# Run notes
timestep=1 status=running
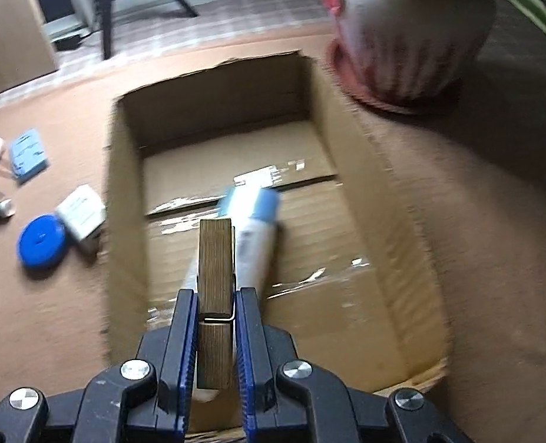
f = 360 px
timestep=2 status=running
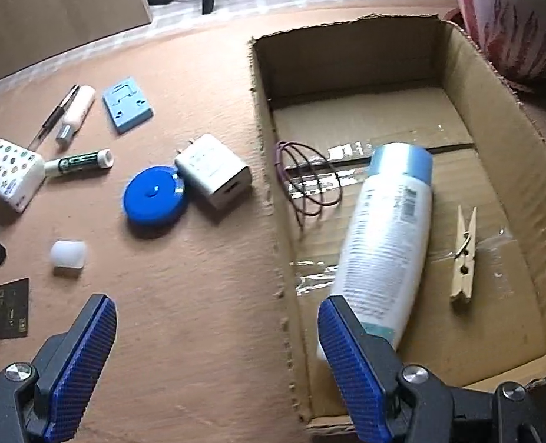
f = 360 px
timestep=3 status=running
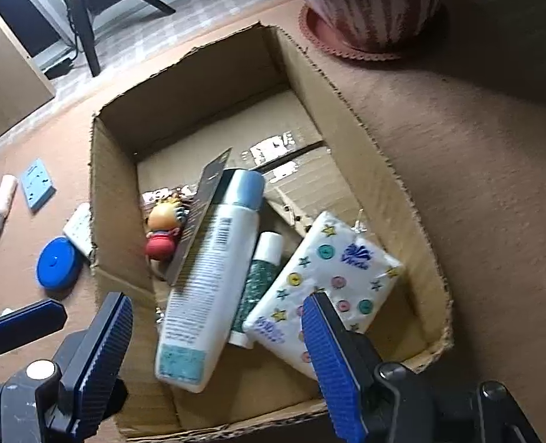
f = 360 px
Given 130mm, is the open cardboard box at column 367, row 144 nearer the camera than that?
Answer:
no
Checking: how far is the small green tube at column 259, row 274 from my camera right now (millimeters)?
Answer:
212mm
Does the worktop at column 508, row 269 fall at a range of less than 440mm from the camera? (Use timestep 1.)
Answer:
yes
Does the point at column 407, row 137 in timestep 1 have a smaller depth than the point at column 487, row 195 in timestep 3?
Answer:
no
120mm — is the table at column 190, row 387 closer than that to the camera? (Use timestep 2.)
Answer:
no
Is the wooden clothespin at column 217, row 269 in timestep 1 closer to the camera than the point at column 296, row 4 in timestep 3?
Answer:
yes
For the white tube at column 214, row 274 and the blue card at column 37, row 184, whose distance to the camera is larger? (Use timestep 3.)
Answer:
the blue card
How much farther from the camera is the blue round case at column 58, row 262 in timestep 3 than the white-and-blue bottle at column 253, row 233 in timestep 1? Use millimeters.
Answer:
45mm
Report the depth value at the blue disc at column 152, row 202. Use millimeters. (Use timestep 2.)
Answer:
252mm
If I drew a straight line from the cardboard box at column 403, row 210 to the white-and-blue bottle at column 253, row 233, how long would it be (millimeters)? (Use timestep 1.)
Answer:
94mm
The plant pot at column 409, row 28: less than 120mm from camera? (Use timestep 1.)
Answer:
no
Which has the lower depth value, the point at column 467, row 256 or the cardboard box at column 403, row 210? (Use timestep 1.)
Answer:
the cardboard box at column 403, row 210
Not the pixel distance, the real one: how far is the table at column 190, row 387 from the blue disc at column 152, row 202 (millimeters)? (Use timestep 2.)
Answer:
131mm
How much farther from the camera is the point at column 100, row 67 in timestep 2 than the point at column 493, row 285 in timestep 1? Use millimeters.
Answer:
138mm
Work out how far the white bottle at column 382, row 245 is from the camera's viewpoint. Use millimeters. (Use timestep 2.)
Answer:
190mm
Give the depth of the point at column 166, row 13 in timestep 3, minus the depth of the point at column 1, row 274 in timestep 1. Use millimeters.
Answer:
204mm
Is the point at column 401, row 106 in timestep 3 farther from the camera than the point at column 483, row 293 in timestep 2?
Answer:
yes
